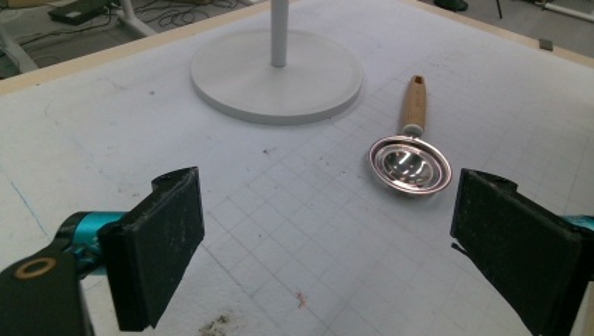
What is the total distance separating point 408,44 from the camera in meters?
0.469

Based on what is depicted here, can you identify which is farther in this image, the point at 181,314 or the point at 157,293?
the point at 181,314

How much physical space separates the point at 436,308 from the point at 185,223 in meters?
0.184

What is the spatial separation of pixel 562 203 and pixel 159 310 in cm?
33.6

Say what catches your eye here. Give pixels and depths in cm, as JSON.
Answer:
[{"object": "wooden handle", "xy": [415, 104], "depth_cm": 32.5}]

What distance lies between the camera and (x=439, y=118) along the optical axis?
1.126ft

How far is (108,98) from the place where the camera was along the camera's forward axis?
32.1cm

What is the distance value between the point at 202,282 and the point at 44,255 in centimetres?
14.7

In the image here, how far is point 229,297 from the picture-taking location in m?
0.194

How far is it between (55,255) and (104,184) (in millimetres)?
212

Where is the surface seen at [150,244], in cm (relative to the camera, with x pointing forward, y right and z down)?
(6.8, -3.3, 1.7)

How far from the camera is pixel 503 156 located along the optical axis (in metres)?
0.308

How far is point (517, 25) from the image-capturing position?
93.64 inches

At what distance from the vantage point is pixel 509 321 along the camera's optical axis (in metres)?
0.197

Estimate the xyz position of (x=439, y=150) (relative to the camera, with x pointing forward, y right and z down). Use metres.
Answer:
(0.306, 0.143, -0.017)

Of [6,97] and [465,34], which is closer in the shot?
[6,97]

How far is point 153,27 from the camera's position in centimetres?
179.7

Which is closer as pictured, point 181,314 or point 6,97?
point 181,314
